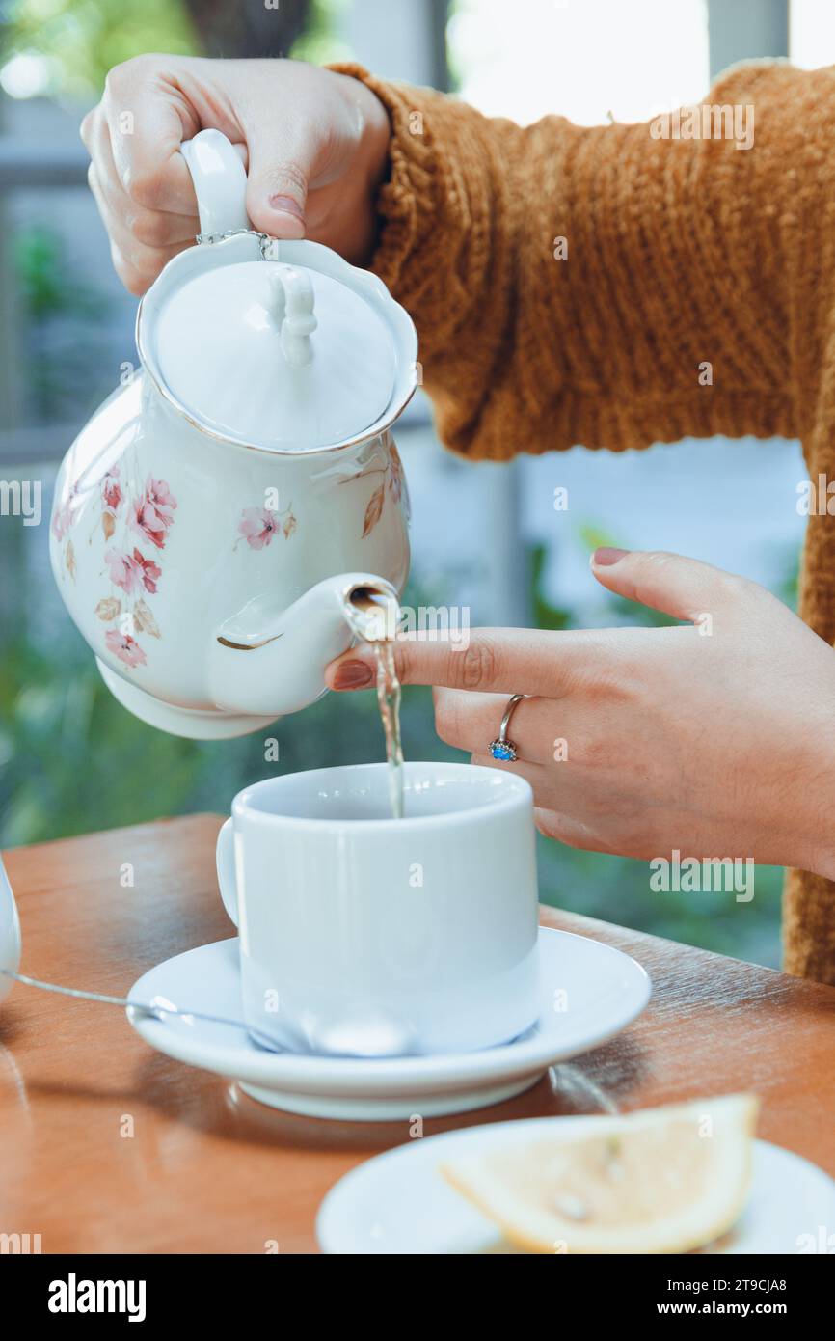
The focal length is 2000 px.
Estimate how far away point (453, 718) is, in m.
0.703
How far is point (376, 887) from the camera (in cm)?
54.1
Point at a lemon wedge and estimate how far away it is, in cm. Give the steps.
Position in the image: (618, 1180)
Endpoints: (471, 1199), (749, 1159)
Size in pixels = √((749 - 471)² + (1199 - 1159)²) = 281 px
Real size ≈ 6.6 cm
Distance from the camera = focal length · real size / size in pixels = 2000 · 6.6 / 281 = 47.0 cm
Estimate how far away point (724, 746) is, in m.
0.649
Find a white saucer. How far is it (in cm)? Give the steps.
Position in the image: (392, 1081)
Endpoints: (151, 1045), (642, 1008)
Size in pixels = √((642 - 151)² + (1045 - 1008)²) = 492 px
Real size ≈ 13.6 cm
Distance from the camera = focal length · real size / size in pixels = 2000 · 13.6 / 492 = 55.3 cm
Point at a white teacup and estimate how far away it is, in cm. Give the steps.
Position in the image: (384, 908)
Endpoints: (220, 889), (536, 927)
Size in pixels = √((536 - 220)² + (927 - 889)²) = 318 px
Real size ≈ 8.8 cm
Distance from the camera = focal length · real size / size in pixels = 2000 · 8.8 / 318 = 55.3 cm
